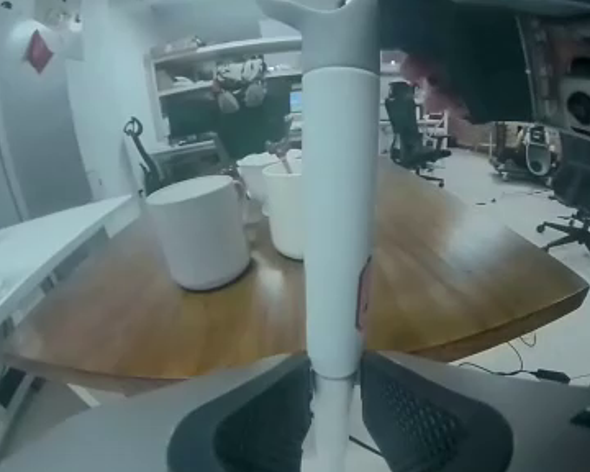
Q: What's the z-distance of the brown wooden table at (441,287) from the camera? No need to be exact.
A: 186 millimeters.
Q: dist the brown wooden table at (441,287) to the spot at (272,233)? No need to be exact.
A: 172 millimeters.
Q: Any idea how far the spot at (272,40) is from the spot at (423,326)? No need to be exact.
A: 3528 millimeters.
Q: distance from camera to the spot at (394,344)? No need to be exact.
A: 150 millimeters.
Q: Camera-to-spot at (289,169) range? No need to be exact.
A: 273 millimeters.
